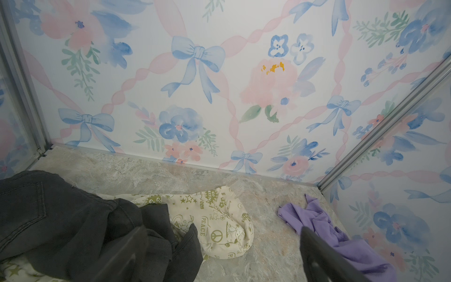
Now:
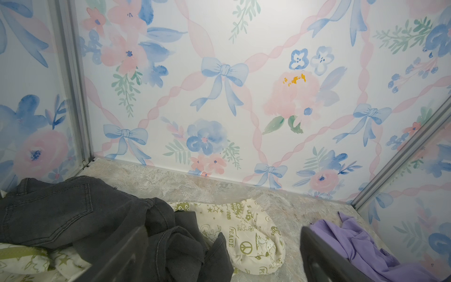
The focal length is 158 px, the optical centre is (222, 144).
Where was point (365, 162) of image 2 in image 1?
[333, 150]
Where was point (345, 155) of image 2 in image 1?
[316, 143]
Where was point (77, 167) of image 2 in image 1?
[32, 156]
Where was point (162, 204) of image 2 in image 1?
[127, 205]
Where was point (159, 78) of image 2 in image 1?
[122, 58]
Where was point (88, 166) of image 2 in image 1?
[44, 155]
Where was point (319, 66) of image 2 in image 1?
[298, 55]
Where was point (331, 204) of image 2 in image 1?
[300, 187]
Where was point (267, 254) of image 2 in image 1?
[236, 241]
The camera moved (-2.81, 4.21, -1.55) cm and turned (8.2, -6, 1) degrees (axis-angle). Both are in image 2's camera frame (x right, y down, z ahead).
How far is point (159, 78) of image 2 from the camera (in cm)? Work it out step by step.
Same point in image 1: (122, 58)
Lens distortion: small, but non-square pixels can throw off triangulation
Depth by eye ≈ 47.4 cm
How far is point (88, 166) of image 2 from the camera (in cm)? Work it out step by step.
Same point in image 1: (44, 155)
Lens distortion: small
Corrected for the turn = (44, 155) rotated by (-8.2, 6, -1) degrees = (75, 179)
Disparity in x = 75 − 88 = -13 px
Pixels from centre = 75 − 222 = -147 px
Depth = (focal length × move right − pixels from centre × move ahead) / disparity = (158 × (-2.81) − (-147) × (-1.55)) / (-13) = (-443.98 − 227.85) / (-13) = -671.83 / (-13) = 51.7 cm
